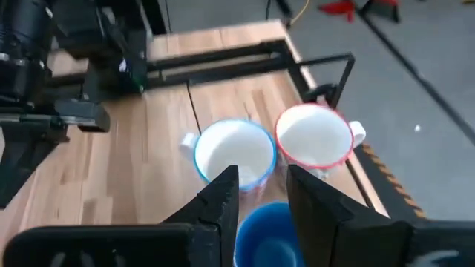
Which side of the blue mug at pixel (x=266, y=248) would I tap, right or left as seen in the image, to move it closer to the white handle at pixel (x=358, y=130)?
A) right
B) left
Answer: B
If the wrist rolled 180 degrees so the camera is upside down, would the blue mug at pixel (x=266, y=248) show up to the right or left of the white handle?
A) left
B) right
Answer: B
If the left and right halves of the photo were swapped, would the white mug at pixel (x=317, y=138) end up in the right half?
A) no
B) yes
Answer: A
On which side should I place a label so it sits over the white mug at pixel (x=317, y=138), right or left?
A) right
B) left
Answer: A
